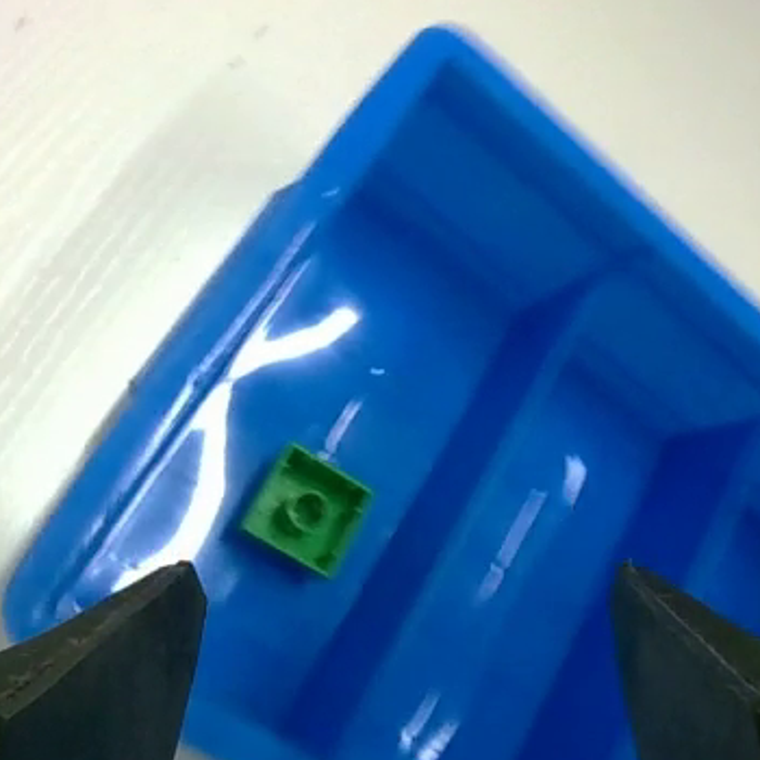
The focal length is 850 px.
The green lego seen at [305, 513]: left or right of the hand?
left
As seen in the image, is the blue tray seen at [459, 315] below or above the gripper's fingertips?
above
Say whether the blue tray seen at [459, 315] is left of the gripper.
no
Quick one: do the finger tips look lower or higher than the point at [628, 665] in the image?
higher
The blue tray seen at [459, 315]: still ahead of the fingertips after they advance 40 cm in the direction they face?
no
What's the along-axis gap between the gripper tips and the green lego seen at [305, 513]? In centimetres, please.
about 8 cm
